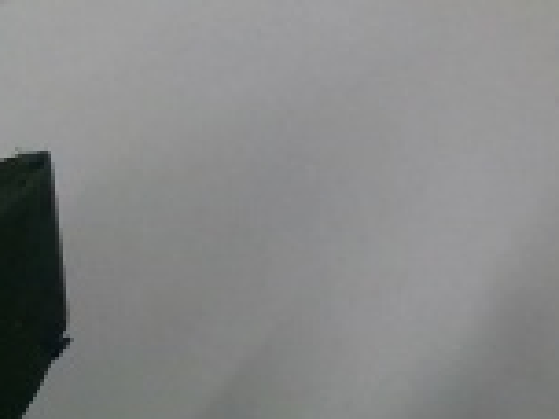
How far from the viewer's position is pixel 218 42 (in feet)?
0.585

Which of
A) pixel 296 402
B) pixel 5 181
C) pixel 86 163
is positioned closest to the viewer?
pixel 5 181

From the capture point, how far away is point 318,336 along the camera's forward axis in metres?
0.142

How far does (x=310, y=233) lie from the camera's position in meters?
0.153

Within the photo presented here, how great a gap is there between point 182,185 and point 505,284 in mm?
65

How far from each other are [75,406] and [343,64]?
0.090m

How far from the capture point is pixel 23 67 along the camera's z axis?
172 millimetres

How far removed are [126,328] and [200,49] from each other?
0.219 ft

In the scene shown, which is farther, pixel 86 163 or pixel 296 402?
pixel 86 163

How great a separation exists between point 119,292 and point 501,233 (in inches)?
2.87

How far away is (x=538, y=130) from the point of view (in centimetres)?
16.8

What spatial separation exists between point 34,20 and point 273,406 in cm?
10.2

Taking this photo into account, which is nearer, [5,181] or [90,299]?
[5,181]

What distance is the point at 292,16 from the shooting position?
184 mm

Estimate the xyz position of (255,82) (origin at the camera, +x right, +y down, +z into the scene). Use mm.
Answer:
(-5, -28, 172)

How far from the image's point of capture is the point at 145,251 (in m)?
0.150

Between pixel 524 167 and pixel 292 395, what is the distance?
0.068 m

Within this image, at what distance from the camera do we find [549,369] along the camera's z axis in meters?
0.141

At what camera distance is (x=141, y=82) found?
17.1cm

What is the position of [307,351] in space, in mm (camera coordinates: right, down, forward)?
(5, 24, 141)

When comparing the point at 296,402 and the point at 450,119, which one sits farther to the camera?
the point at 450,119

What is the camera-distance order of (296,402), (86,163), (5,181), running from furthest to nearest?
(86,163)
(296,402)
(5,181)

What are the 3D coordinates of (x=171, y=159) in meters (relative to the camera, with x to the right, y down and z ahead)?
(-0.021, -0.010, 0.161)
